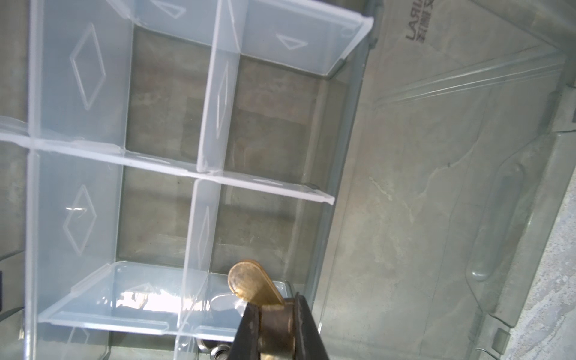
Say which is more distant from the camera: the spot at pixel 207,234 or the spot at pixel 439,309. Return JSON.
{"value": "spot at pixel 439,309"}
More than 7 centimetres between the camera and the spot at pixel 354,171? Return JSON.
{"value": true}
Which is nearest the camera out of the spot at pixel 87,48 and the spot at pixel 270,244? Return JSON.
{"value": "spot at pixel 87,48"}
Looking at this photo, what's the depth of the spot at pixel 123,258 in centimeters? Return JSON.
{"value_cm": 14.7}
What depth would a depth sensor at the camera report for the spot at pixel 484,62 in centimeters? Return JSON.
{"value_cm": 15.6}
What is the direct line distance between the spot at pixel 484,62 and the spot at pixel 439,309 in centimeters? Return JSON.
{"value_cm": 19.6}
